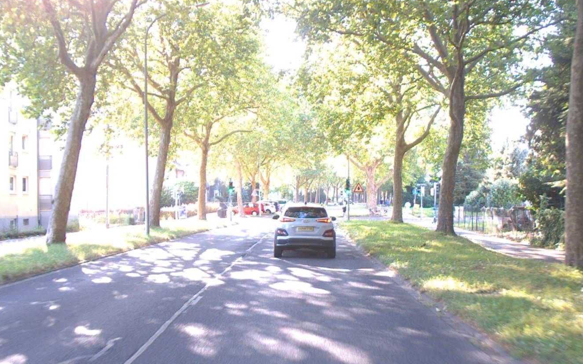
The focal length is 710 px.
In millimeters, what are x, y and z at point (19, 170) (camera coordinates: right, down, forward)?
(-18280, -757, 48091)

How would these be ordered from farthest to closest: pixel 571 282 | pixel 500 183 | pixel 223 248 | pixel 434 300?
pixel 500 183
pixel 223 248
pixel 571 282
pixel 434 300

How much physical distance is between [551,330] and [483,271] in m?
5.97

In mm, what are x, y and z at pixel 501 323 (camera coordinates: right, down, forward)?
(2388, 1533, 7947)

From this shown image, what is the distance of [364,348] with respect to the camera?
7.59m

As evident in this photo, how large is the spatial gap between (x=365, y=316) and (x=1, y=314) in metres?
4.99

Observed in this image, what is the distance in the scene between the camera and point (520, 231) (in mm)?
38769

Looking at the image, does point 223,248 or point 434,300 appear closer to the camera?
point 434,300

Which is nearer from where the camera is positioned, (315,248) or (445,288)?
(445,288)

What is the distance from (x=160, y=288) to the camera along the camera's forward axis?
41.6ft

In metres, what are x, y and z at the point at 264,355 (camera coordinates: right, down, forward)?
(-0.28, 1.67, 7.10)

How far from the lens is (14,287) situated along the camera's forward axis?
12.7m

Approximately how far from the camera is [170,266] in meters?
17.0

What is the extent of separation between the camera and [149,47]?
36432 mm

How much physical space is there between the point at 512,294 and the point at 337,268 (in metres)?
7.12

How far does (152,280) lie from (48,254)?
6.31m

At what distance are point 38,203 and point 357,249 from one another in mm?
33903

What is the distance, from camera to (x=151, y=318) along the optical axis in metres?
9.40

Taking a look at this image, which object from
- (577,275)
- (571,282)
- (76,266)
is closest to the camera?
(571,282)

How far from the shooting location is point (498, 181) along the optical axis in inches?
2948

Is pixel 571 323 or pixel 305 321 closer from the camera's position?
pixel 571 323

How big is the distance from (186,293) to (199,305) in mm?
1539

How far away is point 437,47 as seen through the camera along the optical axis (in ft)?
94.2
